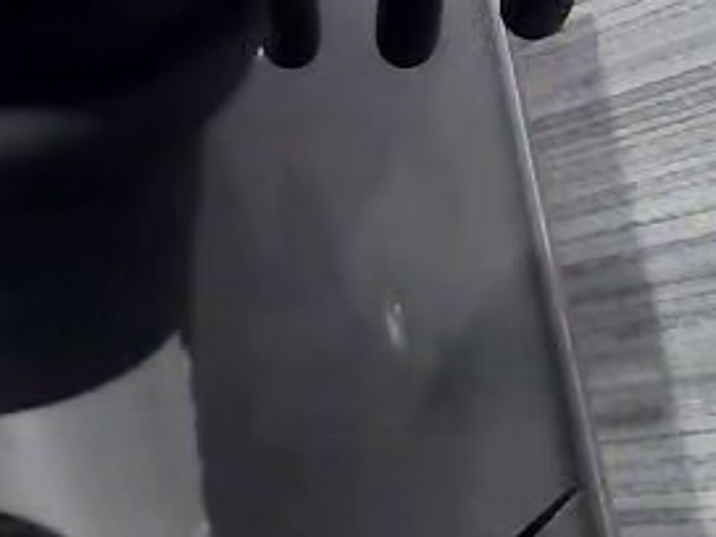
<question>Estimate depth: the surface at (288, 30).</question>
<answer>It's about 14.3 cm away.</answer>
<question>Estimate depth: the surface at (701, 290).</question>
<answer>It's about 58.1 cm away.</answer>
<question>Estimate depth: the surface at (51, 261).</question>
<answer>It's about 6.2 cm away.</answer>
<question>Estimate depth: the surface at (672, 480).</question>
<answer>It's about 58.8 cm away.</answer>
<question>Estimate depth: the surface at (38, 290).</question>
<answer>It's about 6.3 cm away.</answer>
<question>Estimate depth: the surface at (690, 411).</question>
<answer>It's about 58.3 cm away.</answer>
